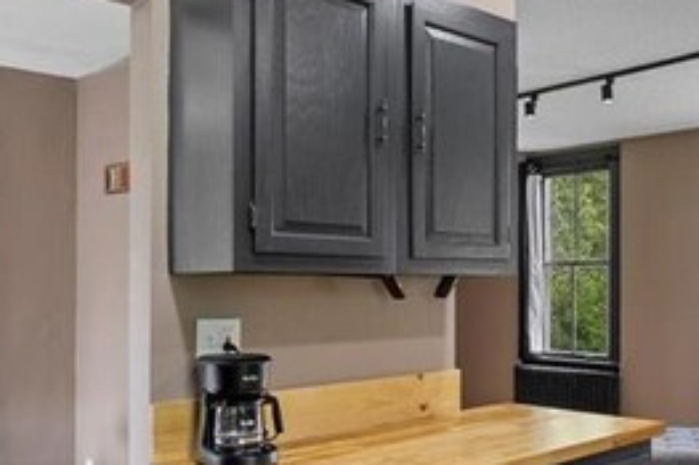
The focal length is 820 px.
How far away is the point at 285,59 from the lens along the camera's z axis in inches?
81.9

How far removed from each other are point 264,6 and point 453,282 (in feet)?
3.58

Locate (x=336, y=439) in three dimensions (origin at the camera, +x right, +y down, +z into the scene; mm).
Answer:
(-29, 593, 2349)

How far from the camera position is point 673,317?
5.78 meters

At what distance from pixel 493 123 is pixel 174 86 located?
3.04 ft

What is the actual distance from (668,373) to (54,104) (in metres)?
4.49

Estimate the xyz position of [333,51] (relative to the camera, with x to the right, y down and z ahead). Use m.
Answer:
(-0.03, -0.46, 2.17)

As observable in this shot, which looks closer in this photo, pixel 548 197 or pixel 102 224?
pixel 102 224

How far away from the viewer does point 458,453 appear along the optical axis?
2117 mm

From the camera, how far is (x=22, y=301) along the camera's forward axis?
5.12 m

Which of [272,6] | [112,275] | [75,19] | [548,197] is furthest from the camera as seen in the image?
[548,197]

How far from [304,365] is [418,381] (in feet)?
1.41

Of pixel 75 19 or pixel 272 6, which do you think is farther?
pixel 75 19

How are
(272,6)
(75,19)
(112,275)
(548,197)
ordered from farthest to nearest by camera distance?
(548,197), (112,275), (75,19), (272,6)

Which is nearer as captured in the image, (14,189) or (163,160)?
(163,160)

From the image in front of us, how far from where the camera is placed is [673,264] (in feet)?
19.0

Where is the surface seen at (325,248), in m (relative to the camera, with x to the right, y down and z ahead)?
(-0.05, 0.04, 2.12)

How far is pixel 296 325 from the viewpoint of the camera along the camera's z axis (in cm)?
236

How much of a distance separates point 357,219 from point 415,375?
0.67 meters

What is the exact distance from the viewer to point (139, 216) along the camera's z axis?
2219mm

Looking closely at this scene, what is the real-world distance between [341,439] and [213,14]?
1.18 metres

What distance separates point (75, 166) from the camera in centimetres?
536

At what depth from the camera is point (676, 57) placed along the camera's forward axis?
4.01 m
